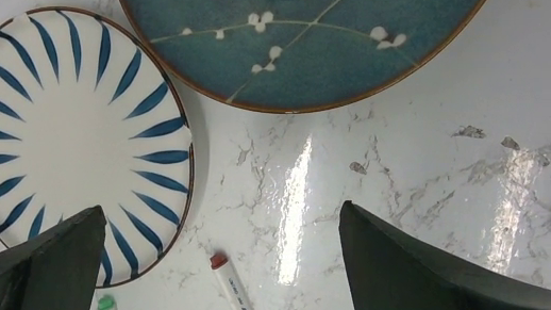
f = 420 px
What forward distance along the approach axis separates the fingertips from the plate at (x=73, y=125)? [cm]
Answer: 13.6
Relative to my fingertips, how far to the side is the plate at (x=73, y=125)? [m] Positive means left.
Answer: 0.109
